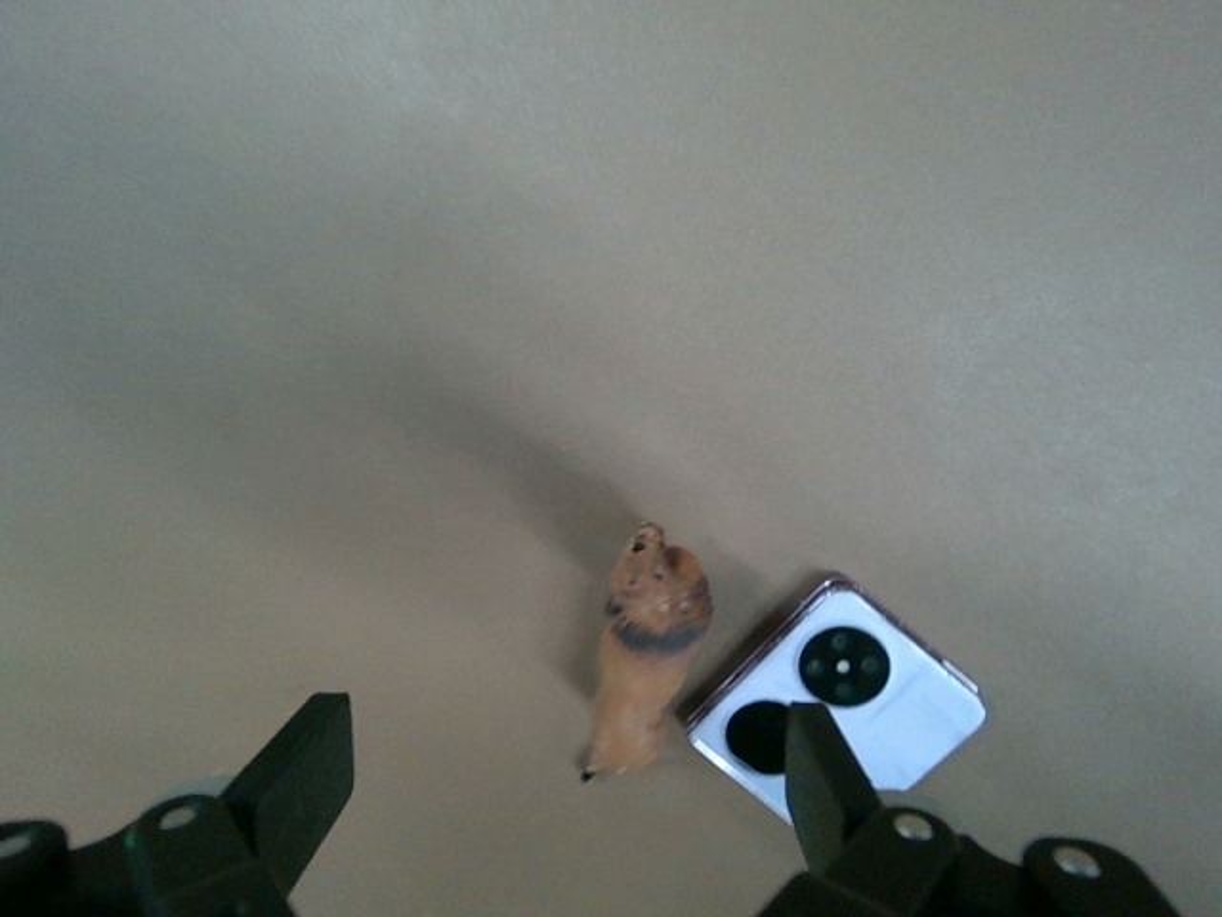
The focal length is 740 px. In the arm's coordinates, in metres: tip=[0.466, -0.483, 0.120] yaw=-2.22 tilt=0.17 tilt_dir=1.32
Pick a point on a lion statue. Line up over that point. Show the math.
Lion statue: pixel (652, 660)
Spot straight below the gripper: (613, 641)
Error right in the picture ≈ 0.012 m
Error up in the picture ≈ -0.006 m
Picture right, in the arm's axes = (cos(yaw), sin(yaw)) = (cos(-2.22), sin(-2.22)) = (-0.605, -0.797)
Picture up, in the arm's axes = (-sin(yaw), cos(yaw)) = (0.797, -0.605)
Move = error right × picture right + error up × picture up = 0.012 × (-0.605, -0.797) + (-0.006) × (0.797, -0.605) = (-0.012, -0.006) m
New position = tip + move = (0.466, -0.483) + (-0.012, -0.006) = (0.454, -0.489) m
Length of the move = √((-0.012)² + (-0.006)²) = 0.013 m
Lined up to begin with (within 0.02 m)? 0.013 < 0.02, so yes
